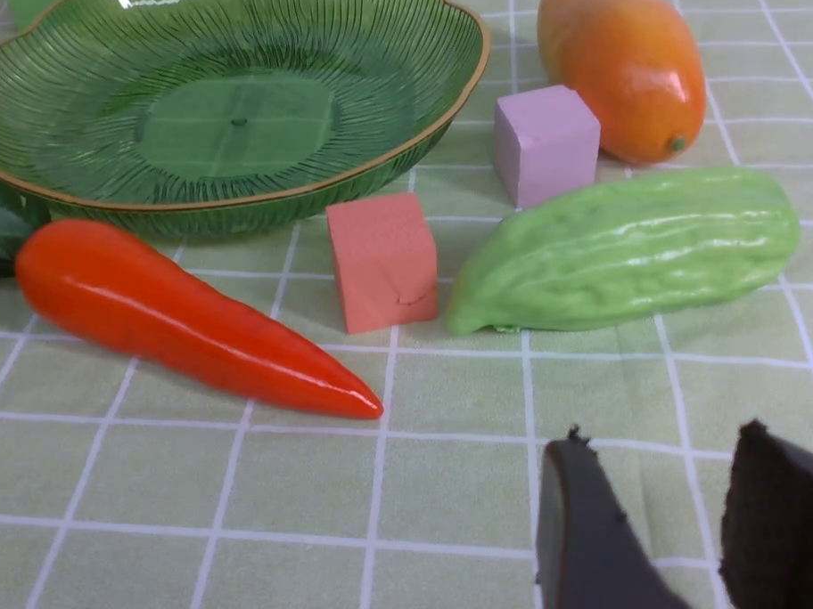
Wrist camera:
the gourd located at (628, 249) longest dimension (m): 0.12
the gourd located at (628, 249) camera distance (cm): 27
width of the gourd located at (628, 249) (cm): 5
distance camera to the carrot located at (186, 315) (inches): 11
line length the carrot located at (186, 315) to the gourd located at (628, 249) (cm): 15
